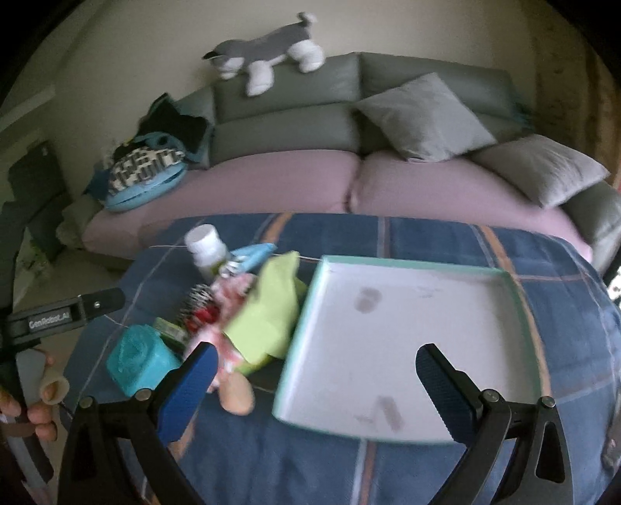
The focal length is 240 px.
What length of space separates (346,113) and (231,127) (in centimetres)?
56.5

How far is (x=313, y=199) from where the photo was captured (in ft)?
1.85

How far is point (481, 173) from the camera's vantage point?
555 millimetres

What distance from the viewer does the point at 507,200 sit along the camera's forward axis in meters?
0.45

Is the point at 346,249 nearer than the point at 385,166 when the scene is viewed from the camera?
Yes

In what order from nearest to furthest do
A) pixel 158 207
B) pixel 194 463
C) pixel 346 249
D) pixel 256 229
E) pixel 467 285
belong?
pixel 194 463, pixel 467 285, pixel 346 249, pixel 256 229, pixel 158 207

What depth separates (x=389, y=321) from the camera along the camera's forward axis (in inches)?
10.89

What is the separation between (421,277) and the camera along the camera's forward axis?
31.1cm

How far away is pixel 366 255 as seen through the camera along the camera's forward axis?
366 millimetres

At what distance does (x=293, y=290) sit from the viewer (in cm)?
30.0

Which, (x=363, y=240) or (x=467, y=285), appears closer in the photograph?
(x=467, y=285)

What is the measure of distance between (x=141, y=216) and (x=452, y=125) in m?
1.17

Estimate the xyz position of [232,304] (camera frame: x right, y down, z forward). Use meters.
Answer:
(-0.095, 0.036, 0.266)

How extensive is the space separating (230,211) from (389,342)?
502 millimetres

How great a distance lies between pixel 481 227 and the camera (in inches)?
15.41

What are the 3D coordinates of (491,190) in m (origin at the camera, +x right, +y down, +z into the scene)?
(0.475, -0.223, 0.479)

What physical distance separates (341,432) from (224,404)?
0.377ft

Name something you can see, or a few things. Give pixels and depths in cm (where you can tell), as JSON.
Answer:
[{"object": "lime-green cloth", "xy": [272, 311], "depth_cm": 26.3}, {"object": "teal plastic case", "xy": [140, 361], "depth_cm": 18.6}, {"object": "plush dog", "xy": [268, 58]}]
